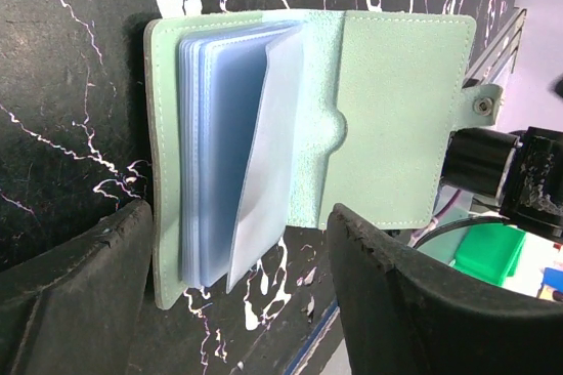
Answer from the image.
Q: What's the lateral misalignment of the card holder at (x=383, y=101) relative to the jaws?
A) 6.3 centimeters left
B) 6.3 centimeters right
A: B)
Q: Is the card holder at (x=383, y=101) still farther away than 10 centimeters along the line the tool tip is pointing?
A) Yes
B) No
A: B)
